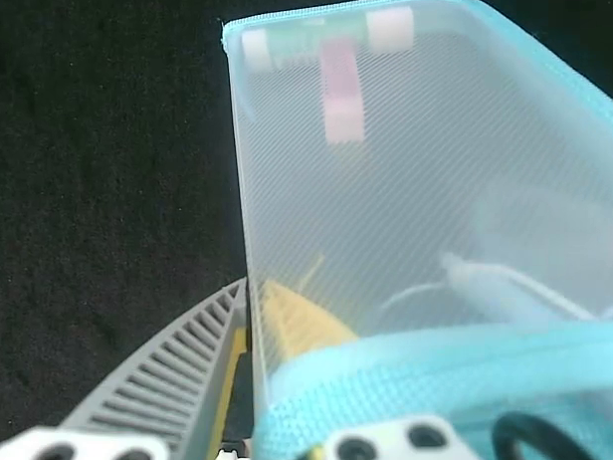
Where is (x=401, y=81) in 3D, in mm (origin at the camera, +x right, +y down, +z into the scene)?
(45, -71, 217)

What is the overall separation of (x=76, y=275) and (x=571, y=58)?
27.7 centimetres

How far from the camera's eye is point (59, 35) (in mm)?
212

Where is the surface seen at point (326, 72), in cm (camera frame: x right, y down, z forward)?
(1.0, -7.7, 22.1)

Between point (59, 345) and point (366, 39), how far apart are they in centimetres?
23.6

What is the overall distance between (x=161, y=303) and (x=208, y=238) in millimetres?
47

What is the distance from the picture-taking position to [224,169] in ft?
0.758

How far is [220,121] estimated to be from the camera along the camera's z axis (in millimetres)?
224

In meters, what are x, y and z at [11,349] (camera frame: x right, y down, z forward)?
(-0.170, 0.069, 0.259)

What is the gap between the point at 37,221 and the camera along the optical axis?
23.7 cm

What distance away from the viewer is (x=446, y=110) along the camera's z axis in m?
0.208

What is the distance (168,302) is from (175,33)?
0.457 ft

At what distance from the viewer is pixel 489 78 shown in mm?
213

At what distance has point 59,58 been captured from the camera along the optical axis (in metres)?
0.215

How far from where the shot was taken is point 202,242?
0.795 feet

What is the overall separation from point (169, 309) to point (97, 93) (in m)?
0.118

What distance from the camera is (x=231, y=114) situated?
8.82 inches

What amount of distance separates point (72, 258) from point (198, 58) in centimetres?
12.6
